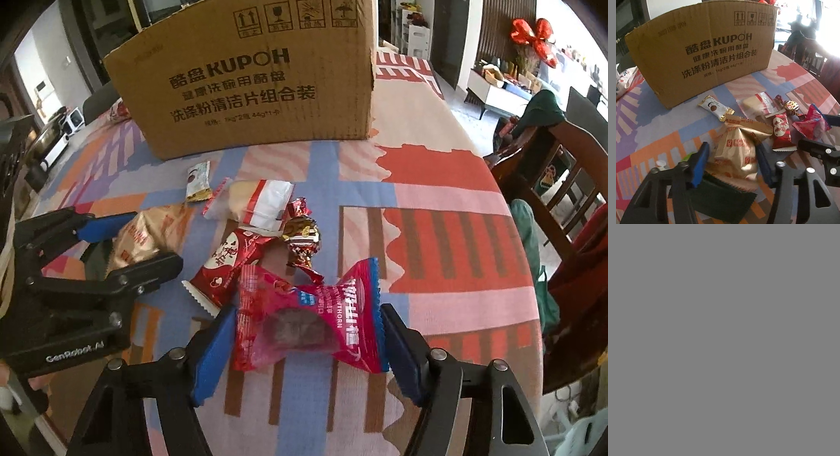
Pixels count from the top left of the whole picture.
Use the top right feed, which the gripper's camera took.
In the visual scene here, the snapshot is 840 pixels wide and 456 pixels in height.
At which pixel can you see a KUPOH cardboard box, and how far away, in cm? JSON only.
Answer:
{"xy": [705, 51], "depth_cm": 12.7}

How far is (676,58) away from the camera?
11.2 centimetres

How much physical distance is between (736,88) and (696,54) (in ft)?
0.311

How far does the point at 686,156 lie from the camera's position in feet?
0.413

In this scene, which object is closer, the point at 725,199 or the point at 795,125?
the point at 725,199

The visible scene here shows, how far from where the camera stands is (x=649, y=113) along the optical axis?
6.87 inches

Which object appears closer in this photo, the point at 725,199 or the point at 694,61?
the point at 725,199

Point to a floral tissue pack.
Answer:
[618,84]

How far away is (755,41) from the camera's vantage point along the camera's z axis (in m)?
0.146

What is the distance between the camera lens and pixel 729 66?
168 millimetres

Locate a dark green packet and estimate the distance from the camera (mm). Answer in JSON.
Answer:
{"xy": [723, 191], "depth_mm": 87}

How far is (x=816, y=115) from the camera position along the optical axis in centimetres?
12.0

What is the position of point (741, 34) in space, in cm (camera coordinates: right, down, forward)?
(1.9, -11.6, 12.6)

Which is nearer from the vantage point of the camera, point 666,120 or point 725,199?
point 725,199

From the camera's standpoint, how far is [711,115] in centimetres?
16.1

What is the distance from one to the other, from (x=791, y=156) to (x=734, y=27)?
19.3 centimetres

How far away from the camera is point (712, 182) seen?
0.092 meters

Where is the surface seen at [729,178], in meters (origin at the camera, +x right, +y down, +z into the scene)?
(0.001, 0.061, 0.084)

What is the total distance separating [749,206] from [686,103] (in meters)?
0.180

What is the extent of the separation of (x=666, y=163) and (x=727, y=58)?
0.183 m

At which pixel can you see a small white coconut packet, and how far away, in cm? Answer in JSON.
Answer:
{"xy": [714, 107], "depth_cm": 15.7}

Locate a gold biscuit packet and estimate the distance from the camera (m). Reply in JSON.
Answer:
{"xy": [738, 153], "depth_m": 0.084}
